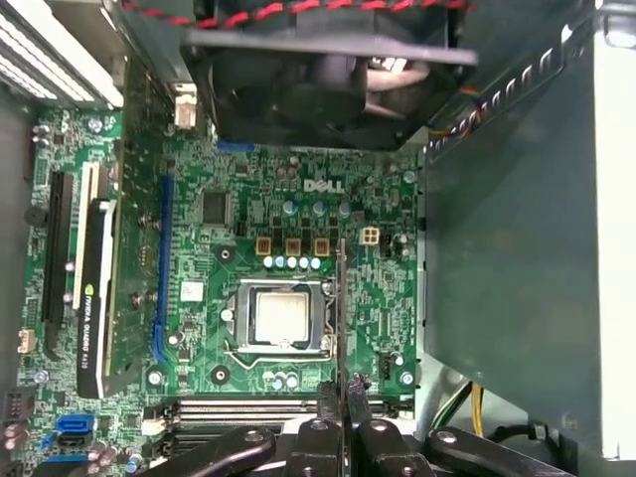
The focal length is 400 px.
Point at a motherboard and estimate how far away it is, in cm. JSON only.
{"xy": [209, 278], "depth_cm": 24.8}
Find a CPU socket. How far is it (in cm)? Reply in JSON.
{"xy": [279, 315], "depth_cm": 24.5}
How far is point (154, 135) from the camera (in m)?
0.216
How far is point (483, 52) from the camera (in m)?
0.171
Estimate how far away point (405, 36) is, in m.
0.123
